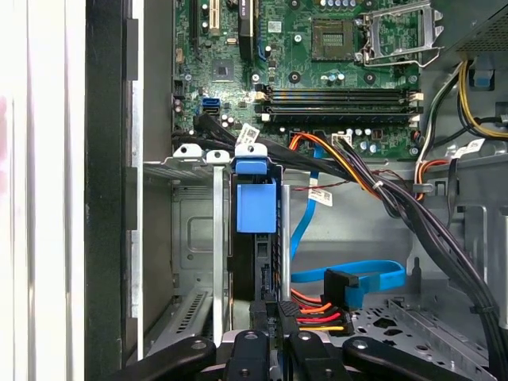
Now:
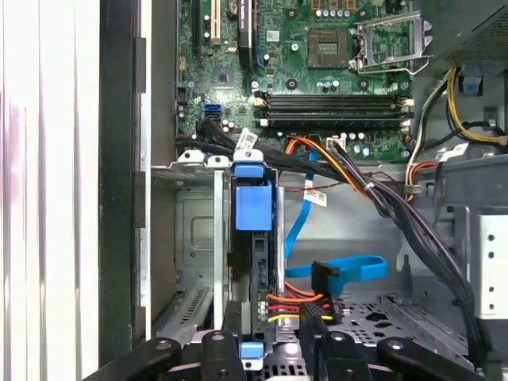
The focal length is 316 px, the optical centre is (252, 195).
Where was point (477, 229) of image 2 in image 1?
[501, 231]
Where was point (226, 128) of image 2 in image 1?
[225, 124]
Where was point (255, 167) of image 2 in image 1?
[259, 162]
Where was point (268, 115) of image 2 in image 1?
[270, 109]
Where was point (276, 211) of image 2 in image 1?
[281, 211]
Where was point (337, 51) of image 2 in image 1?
[342, 43]
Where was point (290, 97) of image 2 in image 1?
[293, 91]
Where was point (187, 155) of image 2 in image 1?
[184, 150]
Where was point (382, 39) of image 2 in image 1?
[389, 30]
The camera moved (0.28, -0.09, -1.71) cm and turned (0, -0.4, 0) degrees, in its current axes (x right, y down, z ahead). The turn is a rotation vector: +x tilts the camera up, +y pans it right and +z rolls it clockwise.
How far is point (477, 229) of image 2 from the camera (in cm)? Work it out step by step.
Same point in image 1: (501, 231)
Lens distortion: small
With the camera's turn undone = (501, 231) rotated by (0, 0.4, 0) degrees = (505, 231)
Shift in x = 505 - 477 = 28 px
Pixels from centre = 505 - 252 = 253 px
Depth = (focal length * move right - pixels from centre * move ahead) / shift = (316 * 0.28 - 253 * (-1.71)) / 28 = (88.48 - (-432.63)) / 28 = 521.11 / 28 = 18.6 cm
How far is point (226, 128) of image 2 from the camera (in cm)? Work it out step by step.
Same point in image 1: (225, 124)
Lens distortion: small
With the camera's turn undone = (225, 124) rotated by (0, 0.4, 0) degrees = (227, 124)
Shift in y = 124 - 128 = -4 px, too small to triangulate
Estimated depth: about 32.1 cm
